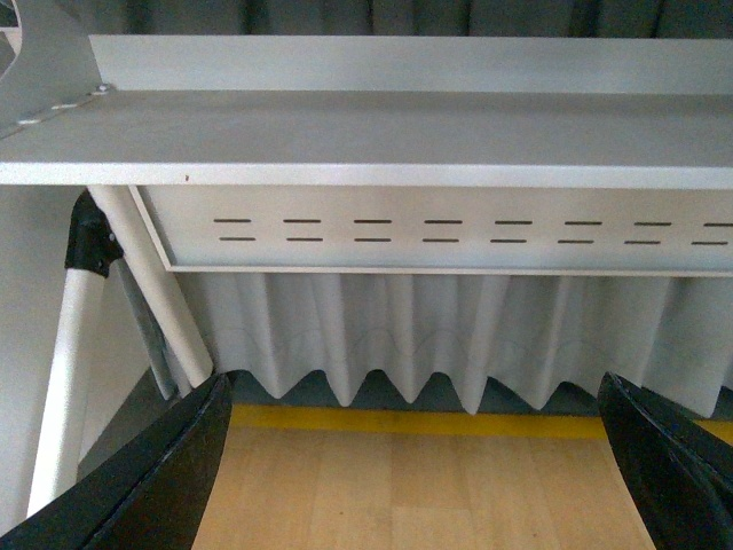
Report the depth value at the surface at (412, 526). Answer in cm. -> 64.7 centimeters
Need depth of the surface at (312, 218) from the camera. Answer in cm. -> 57.5 centimeters
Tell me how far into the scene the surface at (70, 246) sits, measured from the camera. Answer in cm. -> 52.8 centimeters
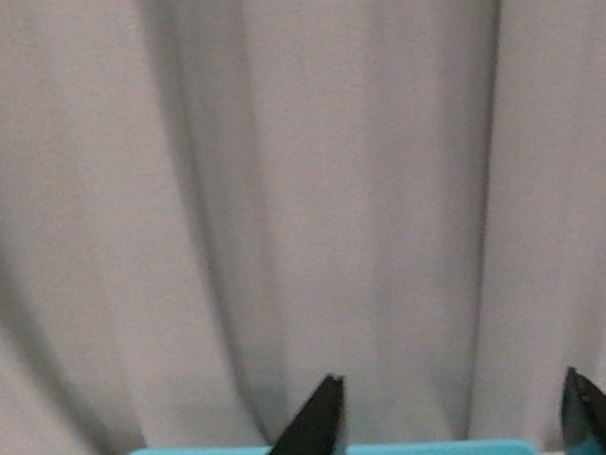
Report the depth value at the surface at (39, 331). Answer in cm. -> 45.4 centimeters
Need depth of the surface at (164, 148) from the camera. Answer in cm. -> 34.8 centimeters
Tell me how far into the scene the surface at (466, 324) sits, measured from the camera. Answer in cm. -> 42.5 centimeters
